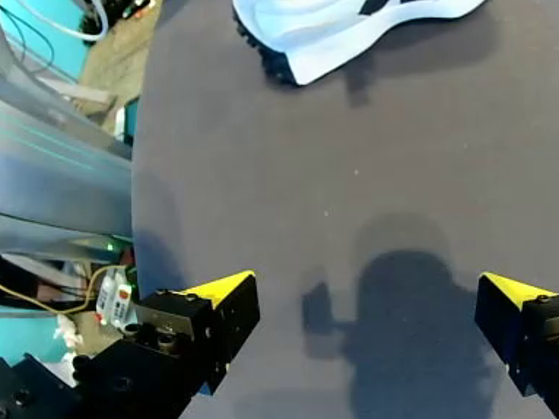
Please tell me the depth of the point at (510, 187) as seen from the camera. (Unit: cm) 17.4 cm.
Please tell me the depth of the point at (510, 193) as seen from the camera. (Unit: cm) 17.4 cm.
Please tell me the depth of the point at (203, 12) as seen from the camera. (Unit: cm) 32.1 cm.
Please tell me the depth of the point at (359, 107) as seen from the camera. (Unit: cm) 22.7 cm.
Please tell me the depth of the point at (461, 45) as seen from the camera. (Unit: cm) 19.8 cm.
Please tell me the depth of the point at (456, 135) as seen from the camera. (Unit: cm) 19.4 cm.
